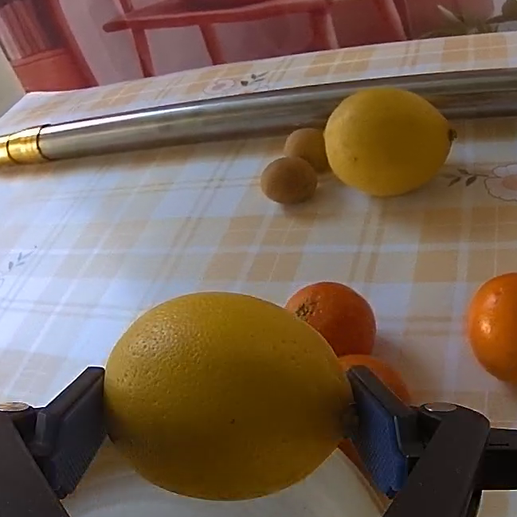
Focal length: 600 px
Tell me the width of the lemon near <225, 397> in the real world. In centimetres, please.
5.3 cm

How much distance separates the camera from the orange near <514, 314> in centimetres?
18.5 cm

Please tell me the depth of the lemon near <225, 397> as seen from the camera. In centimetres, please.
11.7 cm

